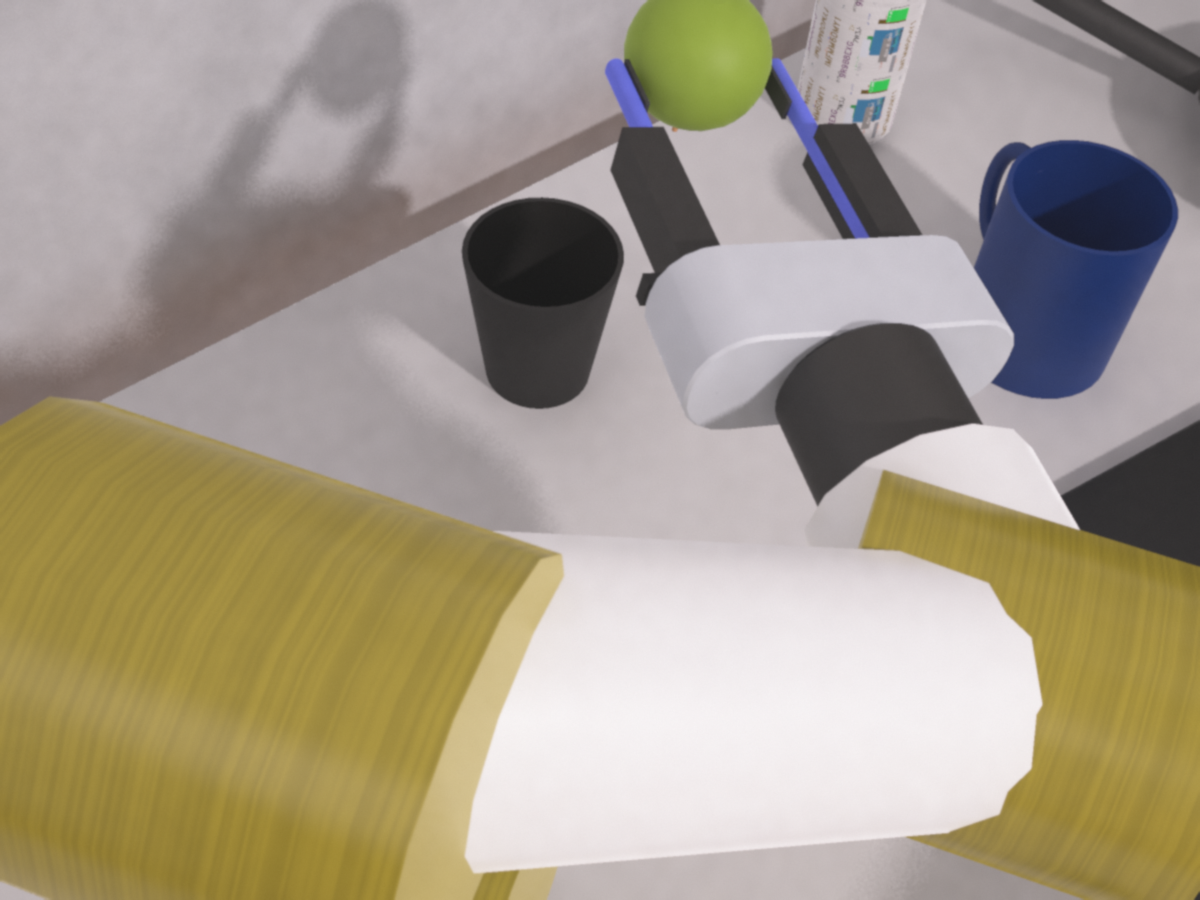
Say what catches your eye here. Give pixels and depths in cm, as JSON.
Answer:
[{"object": "mug", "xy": [1059, 278], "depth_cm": 77.2}]

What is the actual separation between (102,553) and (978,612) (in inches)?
8.93

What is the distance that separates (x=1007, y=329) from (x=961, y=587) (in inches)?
6.02

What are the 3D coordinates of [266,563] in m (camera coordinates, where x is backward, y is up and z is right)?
(-0.281, -0.022, -0.064)

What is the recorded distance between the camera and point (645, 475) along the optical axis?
790 mm

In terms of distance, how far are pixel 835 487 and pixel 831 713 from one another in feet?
0.388

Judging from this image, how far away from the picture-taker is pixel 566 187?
0.928 meters

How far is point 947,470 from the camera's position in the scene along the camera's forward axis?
44.2cm

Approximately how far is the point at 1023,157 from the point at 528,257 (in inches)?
10.78

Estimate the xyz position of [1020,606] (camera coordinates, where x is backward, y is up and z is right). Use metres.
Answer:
(-0.400, -0.042, 0.114)

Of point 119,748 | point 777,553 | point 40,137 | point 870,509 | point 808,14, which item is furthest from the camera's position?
point 808,14

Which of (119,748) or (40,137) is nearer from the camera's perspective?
(119,748)

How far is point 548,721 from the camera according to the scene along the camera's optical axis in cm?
31.3

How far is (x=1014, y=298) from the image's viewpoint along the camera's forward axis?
79.9 cm

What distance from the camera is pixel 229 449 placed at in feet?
1.055

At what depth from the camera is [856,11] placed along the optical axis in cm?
88.6

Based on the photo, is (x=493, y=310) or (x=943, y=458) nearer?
(x=943, y=458)

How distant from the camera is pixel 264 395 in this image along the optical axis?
0.807 metres
